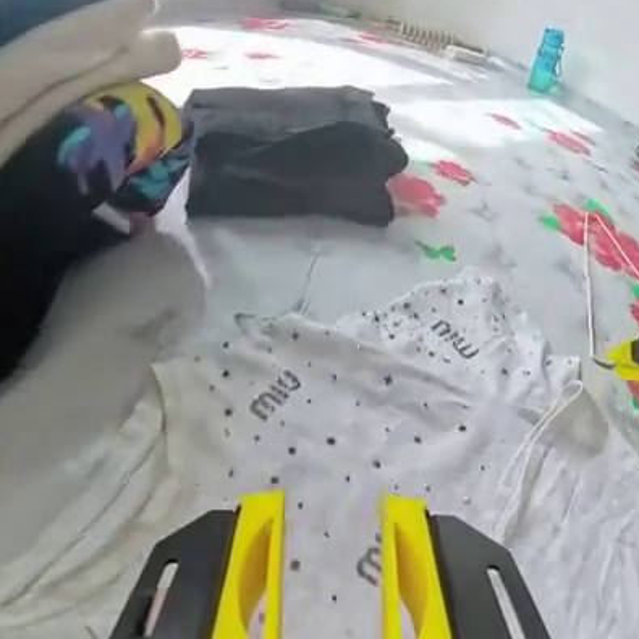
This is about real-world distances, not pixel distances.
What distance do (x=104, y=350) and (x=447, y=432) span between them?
0.287 metres

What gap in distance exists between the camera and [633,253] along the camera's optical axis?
682 mm

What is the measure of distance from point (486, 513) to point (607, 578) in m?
0.118

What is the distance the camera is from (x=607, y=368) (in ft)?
1.455

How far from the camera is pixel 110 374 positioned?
344 millimetres

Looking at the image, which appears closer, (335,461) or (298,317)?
(335,461)

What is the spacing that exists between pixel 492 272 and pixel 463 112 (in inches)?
24.86

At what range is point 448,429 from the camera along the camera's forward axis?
0.345 m

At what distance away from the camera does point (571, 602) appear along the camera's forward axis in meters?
0.250

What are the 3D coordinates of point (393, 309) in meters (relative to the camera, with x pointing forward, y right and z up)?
(0.437, 0.069, 0.011)

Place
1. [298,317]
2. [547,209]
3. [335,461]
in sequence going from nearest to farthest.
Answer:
[335,461] → [298,317] → [547,209]

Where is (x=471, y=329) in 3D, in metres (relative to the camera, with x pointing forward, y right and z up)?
(0.438, 0.147, -0.004)

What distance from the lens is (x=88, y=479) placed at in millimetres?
277

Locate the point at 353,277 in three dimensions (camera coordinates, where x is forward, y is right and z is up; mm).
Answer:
(463, 33, 42)

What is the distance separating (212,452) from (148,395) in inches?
2.87

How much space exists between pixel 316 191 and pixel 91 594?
44.1 centimetres

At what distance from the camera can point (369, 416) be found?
0.341 metres

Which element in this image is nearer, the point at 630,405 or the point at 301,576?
the point at 301,576

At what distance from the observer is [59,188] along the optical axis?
351 mm

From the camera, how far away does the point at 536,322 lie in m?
0.471

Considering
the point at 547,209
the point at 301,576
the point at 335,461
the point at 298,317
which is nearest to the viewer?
the point at 301,576

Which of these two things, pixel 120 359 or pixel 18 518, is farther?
pixel 120 359

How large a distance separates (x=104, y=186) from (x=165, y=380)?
174mm
